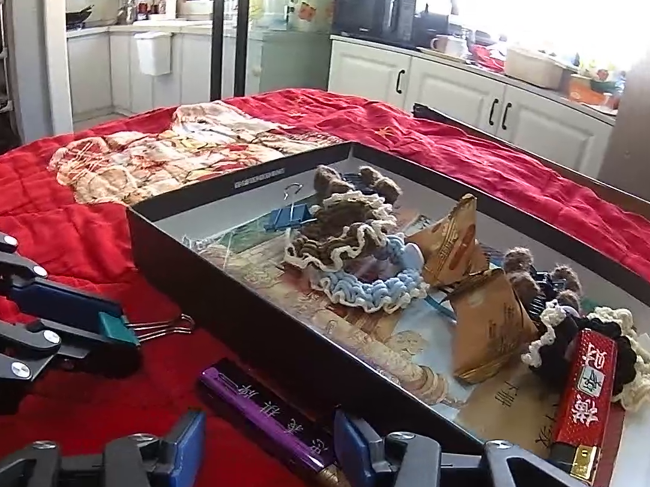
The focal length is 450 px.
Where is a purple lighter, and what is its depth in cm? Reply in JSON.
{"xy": [275, 423], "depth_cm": 17.2}
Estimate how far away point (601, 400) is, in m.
0.157
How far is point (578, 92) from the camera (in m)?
1.292
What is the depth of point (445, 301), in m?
0.246
